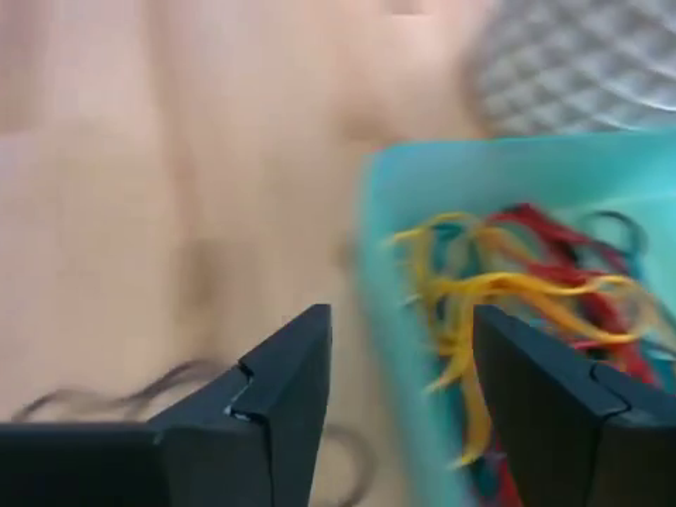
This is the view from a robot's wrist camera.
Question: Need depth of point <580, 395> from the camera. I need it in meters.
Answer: 0.062 m

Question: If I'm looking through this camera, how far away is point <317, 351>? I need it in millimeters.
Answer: 86 mm

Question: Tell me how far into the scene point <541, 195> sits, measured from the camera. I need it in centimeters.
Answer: 23.3 cm

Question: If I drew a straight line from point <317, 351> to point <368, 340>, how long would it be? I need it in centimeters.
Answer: 12.4 cm

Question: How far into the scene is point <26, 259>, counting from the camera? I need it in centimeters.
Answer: 19.6 cm

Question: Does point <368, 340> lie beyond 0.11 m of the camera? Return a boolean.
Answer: True

